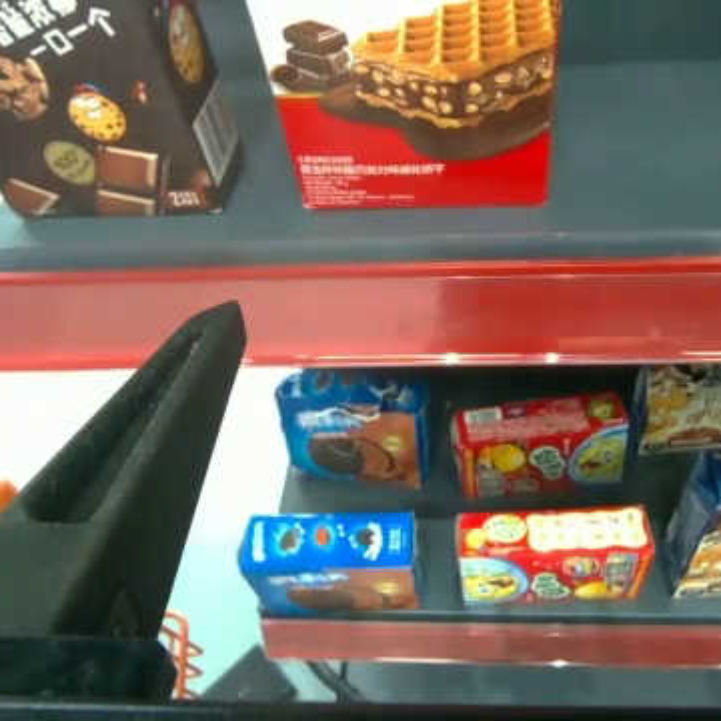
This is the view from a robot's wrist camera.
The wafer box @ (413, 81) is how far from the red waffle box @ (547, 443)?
39.0 cm
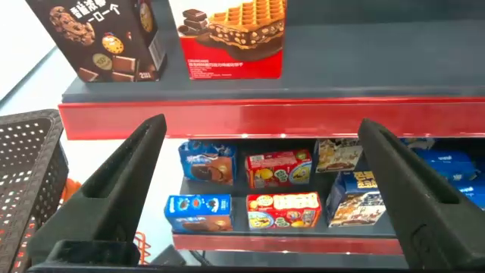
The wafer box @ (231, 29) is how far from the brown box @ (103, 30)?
11.6 cm
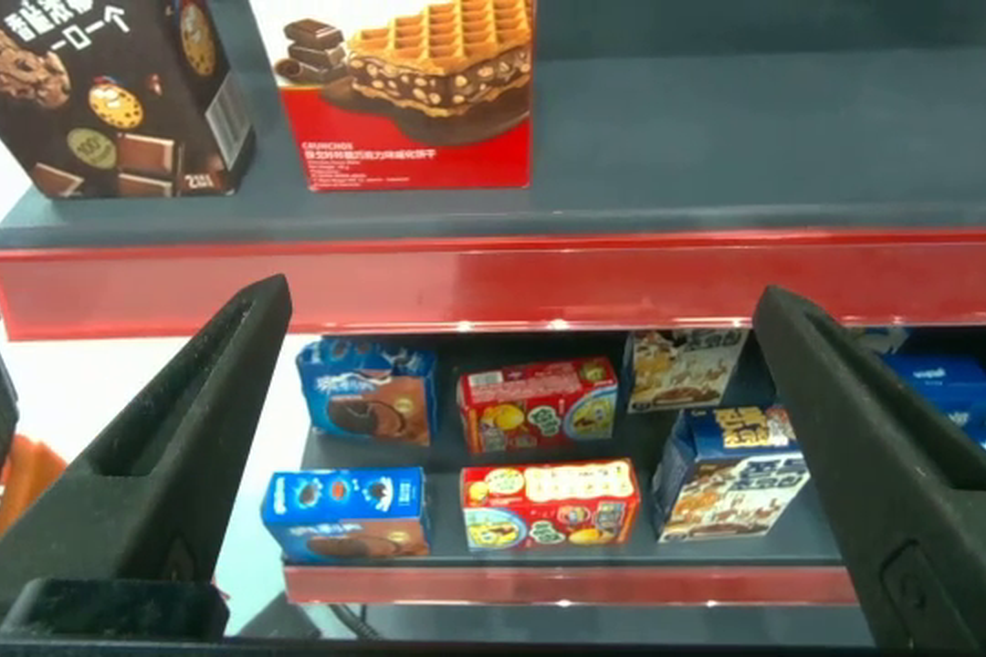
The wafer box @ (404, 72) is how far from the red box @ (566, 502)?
37.8 cm
